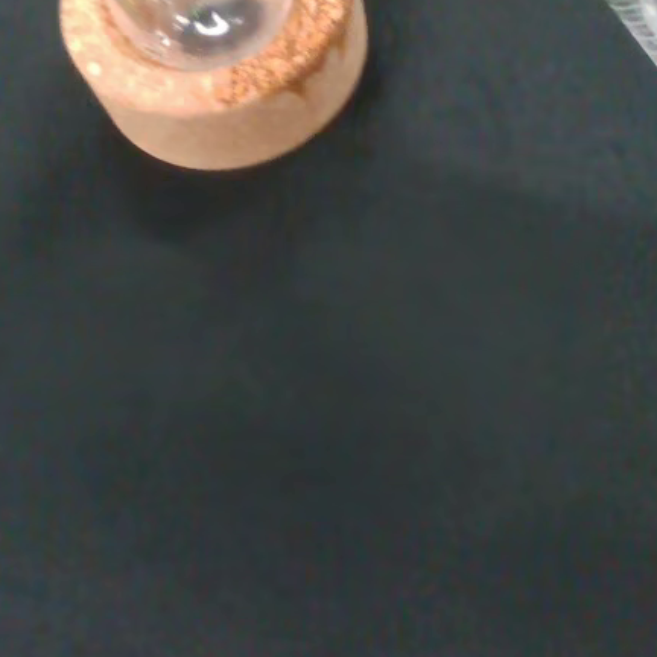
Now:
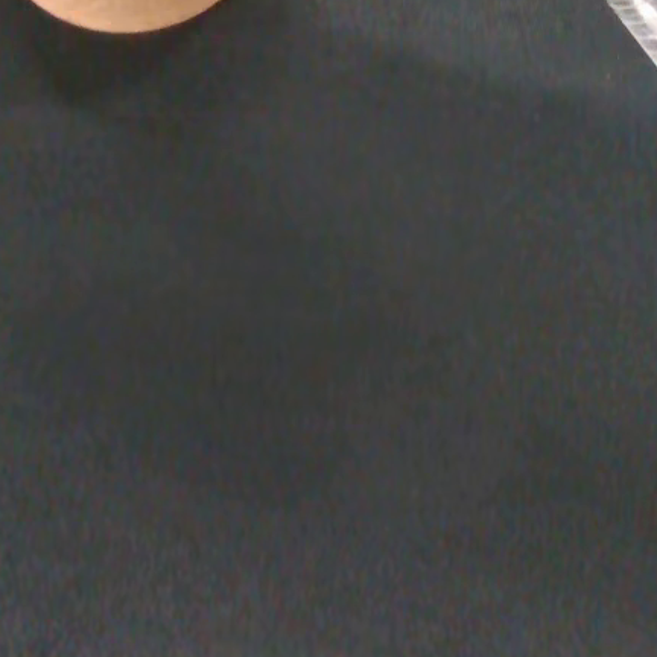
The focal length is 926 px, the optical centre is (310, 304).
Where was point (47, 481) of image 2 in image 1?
[111, 623]
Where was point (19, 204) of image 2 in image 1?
[104, 334]
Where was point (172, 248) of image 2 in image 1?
[252, 378]
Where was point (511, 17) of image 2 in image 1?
[605, 147]
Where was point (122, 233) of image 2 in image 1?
[202, 362]
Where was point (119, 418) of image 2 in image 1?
[188, 557]
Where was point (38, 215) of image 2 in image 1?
[122, 344]
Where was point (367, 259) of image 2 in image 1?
[454, 391]
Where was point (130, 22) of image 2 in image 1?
[220, 159]
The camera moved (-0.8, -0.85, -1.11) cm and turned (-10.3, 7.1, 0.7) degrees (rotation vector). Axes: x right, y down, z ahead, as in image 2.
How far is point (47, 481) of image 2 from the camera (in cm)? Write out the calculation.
Match in image 1: (111, 623)
Lens distortion: small
Corrected for the turn = (111, 623) rotated by (10.3, -7.1, -0.7) degrees = (2, 456)
Disparity in x = 2 - 47 = -45 px
Pixels from centre = 2 - 310 = -308 px
Depth = (focal length * move right - pixels from centre * move ahead) / disparity = (926 * (-0.8) - (-308) * (-1.11)) / (-45) = (-740.8 - 341.88) / (-45) = -1082.68 / (-45) = 24.1 cm
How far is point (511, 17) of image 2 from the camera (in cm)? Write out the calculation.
Match in image 1: (605, 147)
Lens distortion: small
Corrected for the turn = (605, 147) rotated by (10.3, -7.1, -0.7) degrees = (490, -27)
Disparity in y = -27 - 17 = -44 px
Pixels from centre = -27 - 304 = -331 px
Depth = (focal length * move down - pixels from centre * move ahead) / disparity = (926 * (-0.85) - (-331) * (-1.11)) / (-44) = (-787.1 - 367.41) / (-44) = -1154.51 / (-44) = 26.2 cm
